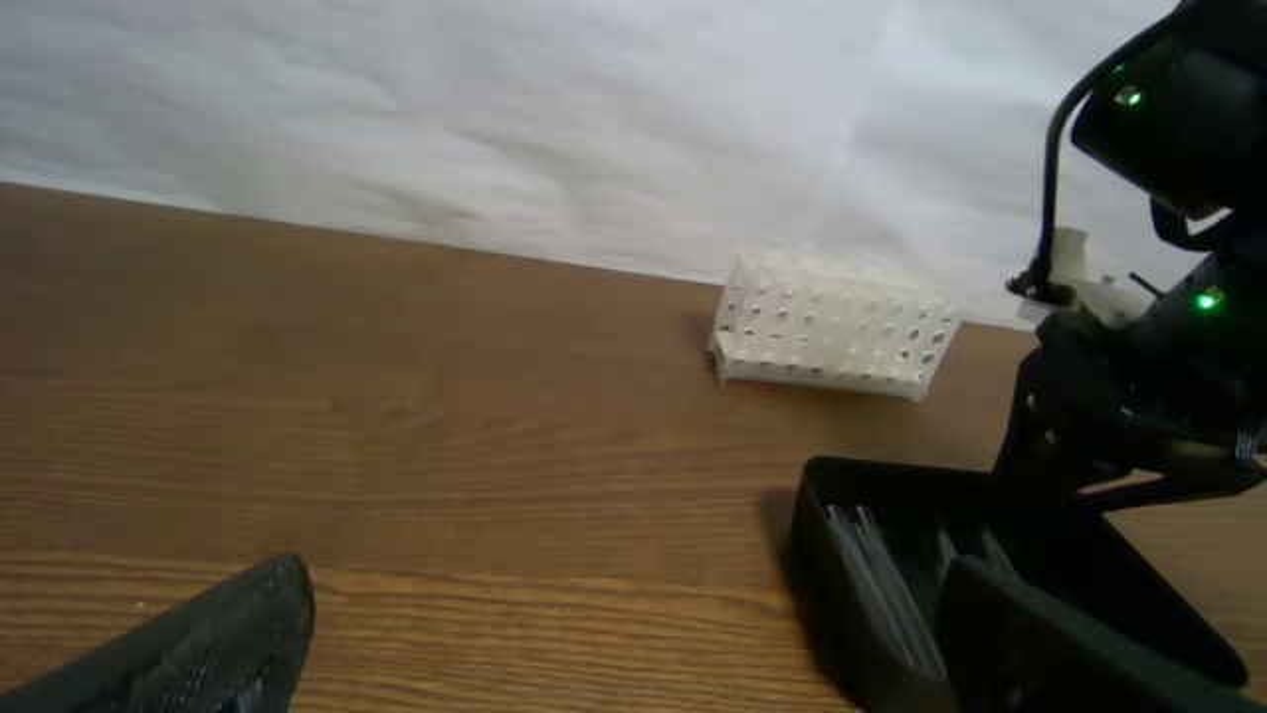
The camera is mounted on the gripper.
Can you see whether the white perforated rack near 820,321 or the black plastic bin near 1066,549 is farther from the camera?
The white perforated rack is farther.

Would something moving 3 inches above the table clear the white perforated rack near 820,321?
No.

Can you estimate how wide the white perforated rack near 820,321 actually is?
Roughly 3.8 inches.

